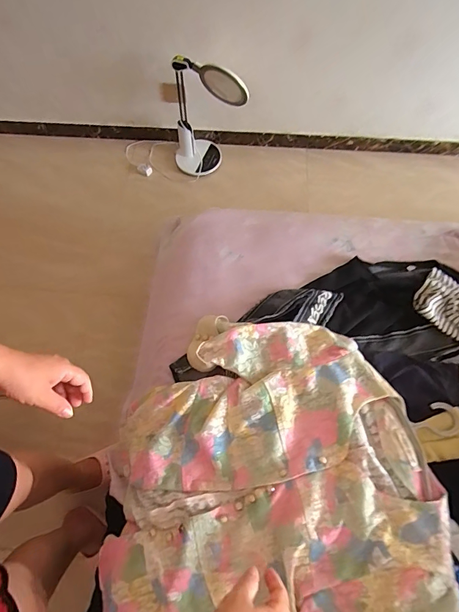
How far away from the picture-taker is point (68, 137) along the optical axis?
1.61 m

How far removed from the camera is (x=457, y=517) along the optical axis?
66.3cm

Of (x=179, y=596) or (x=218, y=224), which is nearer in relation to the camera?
(x=179, y=596)

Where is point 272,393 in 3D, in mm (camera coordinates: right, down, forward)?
(80, 161, 736)

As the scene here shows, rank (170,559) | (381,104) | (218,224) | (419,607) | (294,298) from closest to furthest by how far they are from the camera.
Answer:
1. (419,607)
2. (170,559)
3. (294,298)
4. (218,224)
5. (381,104)

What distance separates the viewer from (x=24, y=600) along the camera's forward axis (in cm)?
64.7

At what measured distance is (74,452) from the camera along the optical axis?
1163 millimetres

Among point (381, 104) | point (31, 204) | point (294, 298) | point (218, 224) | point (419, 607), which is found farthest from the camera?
point (31, 204)

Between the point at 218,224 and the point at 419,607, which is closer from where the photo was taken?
the point at 419,607

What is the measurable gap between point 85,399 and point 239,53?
3.835 feet

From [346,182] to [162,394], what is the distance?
45.87 inches

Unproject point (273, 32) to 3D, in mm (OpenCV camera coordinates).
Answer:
(139, -863, 1105)

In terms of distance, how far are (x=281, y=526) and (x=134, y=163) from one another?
1.47m

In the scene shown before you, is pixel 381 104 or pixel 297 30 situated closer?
pixel 297 30

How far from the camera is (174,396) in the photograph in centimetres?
75.6

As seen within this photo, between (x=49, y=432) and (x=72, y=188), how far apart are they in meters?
0.98

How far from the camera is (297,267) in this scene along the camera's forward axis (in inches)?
35.45

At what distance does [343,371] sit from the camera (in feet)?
2.47

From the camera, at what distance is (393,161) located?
151.5 centimetres

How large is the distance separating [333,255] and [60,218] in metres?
1.16

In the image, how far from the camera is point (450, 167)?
4.965 feet

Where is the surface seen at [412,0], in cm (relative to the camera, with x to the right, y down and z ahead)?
(53.2, -88.9, 102.8)

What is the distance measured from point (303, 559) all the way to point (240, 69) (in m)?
1.36
